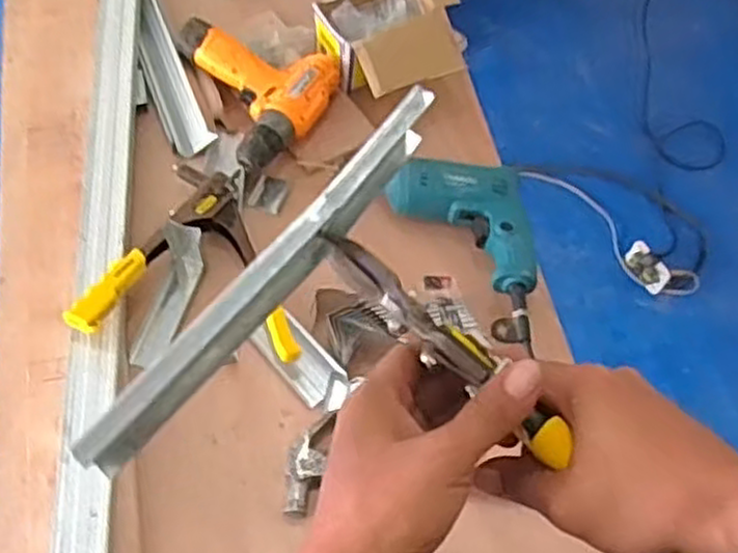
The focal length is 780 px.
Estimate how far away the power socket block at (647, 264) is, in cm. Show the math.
Edges: (628, 248), (667, 287)
Actual size ≈ 12.1 cm
Size in pixels = √((667 - 628)² + (287 - 248)²) = 55 px
Distance from the camera = focal length · actual size / size in pixels = 780 · 12.1 / 55 = 171.6 cm
